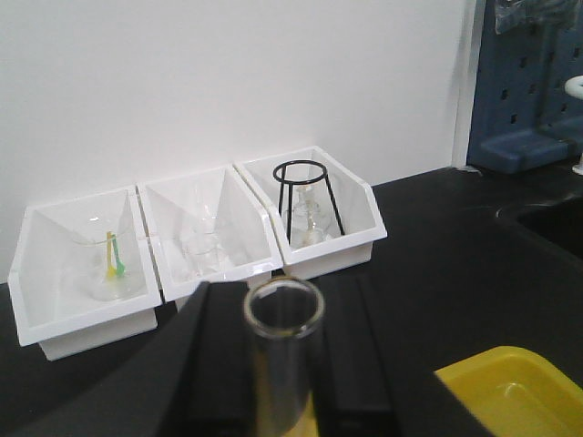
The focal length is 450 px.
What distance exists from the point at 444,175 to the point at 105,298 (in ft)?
2.180

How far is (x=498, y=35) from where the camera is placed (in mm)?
814

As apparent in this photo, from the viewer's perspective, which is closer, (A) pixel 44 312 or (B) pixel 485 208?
(A) pixel 44 312

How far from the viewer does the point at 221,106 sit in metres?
0.714

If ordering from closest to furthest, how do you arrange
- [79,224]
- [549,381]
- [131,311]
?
[549,381]
[131,311]
[79,224]

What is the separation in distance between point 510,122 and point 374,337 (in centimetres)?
95.9

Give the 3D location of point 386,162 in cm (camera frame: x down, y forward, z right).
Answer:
(-7.2, 88.6, 20.5)

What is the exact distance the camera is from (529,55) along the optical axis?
86.2 centimetres

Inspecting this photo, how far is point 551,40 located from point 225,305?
985 millimetres

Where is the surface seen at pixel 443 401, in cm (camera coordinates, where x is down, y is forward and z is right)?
(3.3, 7.3, 2.6)

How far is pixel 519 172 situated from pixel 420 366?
918mm

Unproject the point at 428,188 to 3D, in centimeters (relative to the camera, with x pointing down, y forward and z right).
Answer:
(-2.2, 86.9, 28.1)

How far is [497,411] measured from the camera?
449 mm

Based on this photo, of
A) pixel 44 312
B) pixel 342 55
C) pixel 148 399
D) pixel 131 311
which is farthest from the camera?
pixel 342 55

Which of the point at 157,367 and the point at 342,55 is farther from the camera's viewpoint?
the point at 342,55

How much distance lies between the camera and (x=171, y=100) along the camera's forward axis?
26.83 inches

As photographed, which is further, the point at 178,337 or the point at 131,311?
the point at 131,311

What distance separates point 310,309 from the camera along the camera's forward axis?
99 millimetres

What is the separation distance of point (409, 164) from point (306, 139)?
9.56 inches

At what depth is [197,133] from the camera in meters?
0.719

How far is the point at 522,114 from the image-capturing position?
922 mm

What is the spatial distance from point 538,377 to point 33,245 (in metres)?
0.616

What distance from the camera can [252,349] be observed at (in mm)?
88
